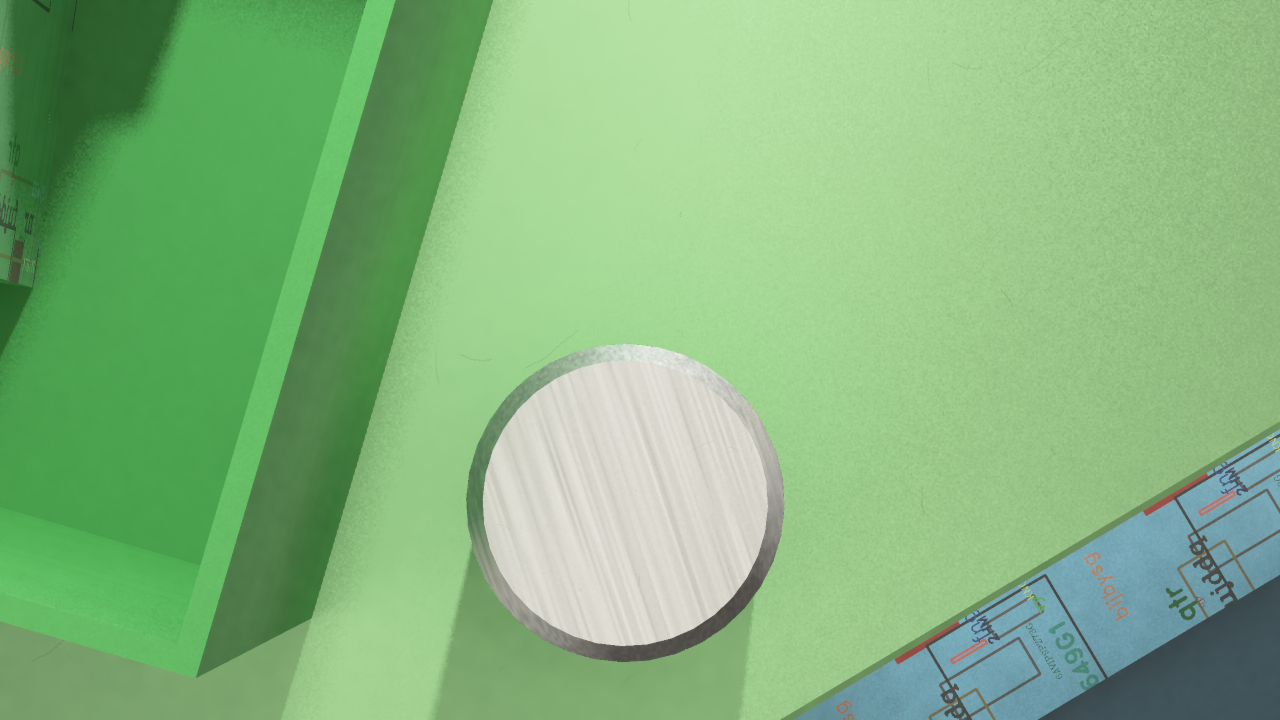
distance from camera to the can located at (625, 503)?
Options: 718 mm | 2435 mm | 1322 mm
718 mm
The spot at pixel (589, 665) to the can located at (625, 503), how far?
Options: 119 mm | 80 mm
119 mm
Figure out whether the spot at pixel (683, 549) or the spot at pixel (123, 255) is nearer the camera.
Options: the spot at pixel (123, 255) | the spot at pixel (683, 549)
the spot at pixel (683, 549)
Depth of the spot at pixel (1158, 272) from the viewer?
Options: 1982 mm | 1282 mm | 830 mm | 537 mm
830 mm
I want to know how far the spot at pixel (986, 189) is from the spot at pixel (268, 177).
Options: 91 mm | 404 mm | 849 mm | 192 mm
192 mm
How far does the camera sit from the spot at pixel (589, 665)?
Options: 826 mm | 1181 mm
826 mm
